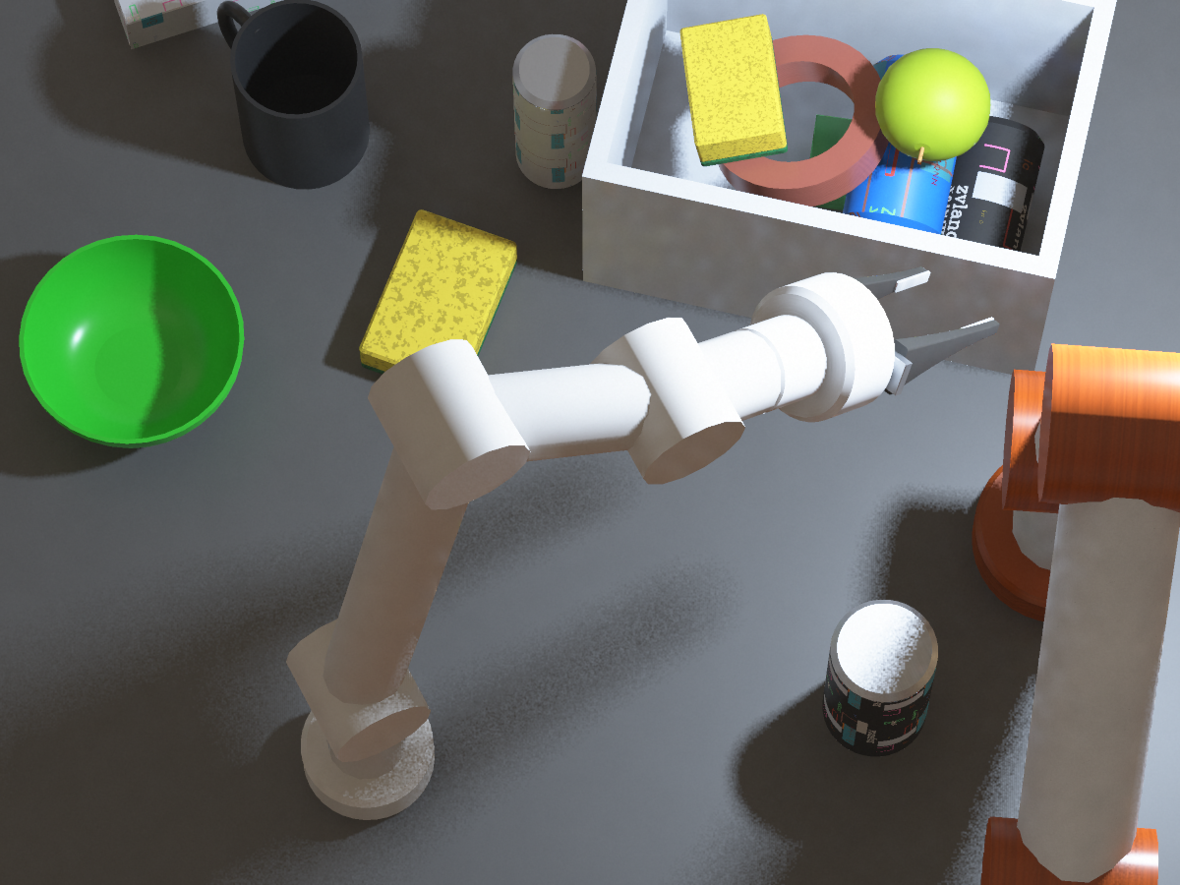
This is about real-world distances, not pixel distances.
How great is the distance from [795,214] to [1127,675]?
50.3cm

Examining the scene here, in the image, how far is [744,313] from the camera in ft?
10.56

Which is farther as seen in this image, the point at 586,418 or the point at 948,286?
the point at 948,286

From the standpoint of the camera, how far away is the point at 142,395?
3.20 meters

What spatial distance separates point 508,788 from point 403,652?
25.3cm

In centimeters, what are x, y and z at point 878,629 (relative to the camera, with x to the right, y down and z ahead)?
(17.6, 11.4, 301.9)

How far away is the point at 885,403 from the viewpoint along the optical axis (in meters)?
3.20

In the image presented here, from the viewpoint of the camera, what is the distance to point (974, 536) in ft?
10.30

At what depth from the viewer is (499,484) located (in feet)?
8.78

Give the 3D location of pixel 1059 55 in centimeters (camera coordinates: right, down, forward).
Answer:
(30.3, -25.0, 319.0)

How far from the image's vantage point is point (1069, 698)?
8.788 feet

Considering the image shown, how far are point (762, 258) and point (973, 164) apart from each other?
6.40 inches

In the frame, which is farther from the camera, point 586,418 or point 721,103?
point 721,103

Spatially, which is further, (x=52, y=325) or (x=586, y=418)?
(x=52, y=325)

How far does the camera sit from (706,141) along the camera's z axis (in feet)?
10.20

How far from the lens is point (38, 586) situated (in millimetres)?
3159

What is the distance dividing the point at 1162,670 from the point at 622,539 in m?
0.35
